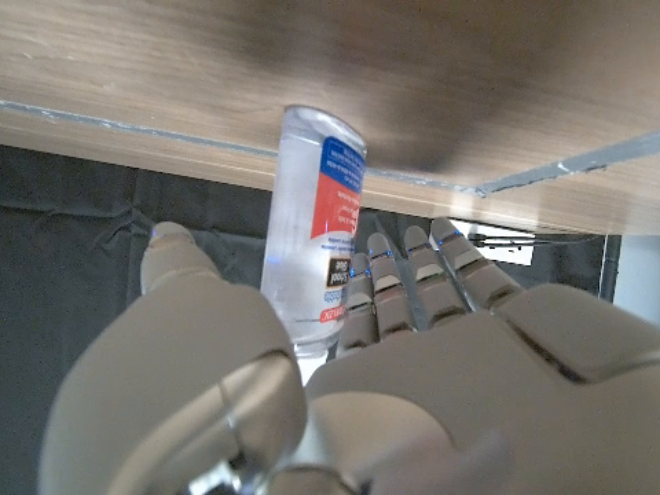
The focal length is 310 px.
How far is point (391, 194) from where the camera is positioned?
31.4 cm

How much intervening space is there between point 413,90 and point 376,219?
0.405 m

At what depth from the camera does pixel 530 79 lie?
80mm

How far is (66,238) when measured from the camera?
0.503 meters

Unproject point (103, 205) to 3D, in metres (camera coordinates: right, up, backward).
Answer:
(-0.342, 0.058, -0.498)

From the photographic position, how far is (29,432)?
525 millimetres

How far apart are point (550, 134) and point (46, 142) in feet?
1.605

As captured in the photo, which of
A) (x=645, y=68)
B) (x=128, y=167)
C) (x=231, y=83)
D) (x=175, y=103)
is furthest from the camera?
(x=128, y=167)

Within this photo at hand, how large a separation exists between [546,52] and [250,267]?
1.542 ft

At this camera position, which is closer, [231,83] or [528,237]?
[231,83]

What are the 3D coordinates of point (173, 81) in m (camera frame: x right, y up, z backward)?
(-0.062, 0.061, -0.130)

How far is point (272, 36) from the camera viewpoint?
0.086 metres

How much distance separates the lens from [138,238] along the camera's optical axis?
49.9cm

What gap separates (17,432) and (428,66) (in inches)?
29.76

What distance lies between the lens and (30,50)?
128 millimetres

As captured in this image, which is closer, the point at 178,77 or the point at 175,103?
the point at 178,77

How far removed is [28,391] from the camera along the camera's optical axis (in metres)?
0.521
